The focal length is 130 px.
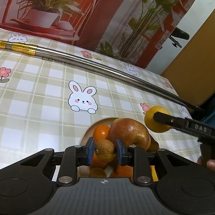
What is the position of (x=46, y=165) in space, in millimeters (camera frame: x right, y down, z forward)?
(-38, 36, 71)

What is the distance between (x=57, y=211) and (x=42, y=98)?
0.23m

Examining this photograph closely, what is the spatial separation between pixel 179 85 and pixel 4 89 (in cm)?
77.5

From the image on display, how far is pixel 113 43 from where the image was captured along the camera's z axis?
651mm

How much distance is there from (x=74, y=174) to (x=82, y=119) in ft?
0.63

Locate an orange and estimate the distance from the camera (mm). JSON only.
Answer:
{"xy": [101, 133], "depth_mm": 216}

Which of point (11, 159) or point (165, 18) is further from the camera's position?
point (165, 18)

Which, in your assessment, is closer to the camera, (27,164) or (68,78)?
(27,164)

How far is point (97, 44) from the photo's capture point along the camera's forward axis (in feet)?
2.09

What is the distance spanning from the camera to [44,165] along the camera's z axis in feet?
0.22

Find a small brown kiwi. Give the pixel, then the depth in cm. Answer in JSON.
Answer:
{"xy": [105, 150], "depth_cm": 13.4}

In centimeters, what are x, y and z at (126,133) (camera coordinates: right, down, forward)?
(2.5, 3.5, 17.5)

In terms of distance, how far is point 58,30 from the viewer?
512 millimetres

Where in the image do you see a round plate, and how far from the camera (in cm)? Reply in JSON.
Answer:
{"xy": [87, 131], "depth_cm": 21.2}

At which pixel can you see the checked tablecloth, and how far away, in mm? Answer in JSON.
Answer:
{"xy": [27, 99], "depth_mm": 217}

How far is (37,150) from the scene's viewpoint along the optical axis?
0.17 meters

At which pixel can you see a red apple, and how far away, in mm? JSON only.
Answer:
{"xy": [129, 132], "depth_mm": 175}

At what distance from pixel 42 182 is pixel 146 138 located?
153 mm

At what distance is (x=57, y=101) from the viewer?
0.25 meters

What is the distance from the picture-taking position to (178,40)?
2.767 feet

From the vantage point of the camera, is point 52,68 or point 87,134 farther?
point 52,68

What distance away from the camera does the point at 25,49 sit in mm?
277
